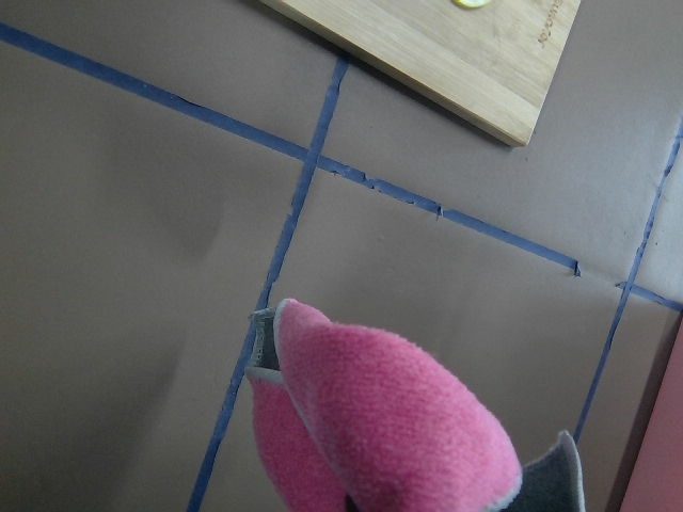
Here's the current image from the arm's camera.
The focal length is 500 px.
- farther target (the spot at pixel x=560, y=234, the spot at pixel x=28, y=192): The spot at pixel x=560, y=234
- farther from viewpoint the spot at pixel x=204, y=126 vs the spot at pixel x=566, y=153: The spot at pixel x=566, y=153
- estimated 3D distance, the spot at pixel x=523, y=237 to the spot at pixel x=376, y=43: 23.2 cm
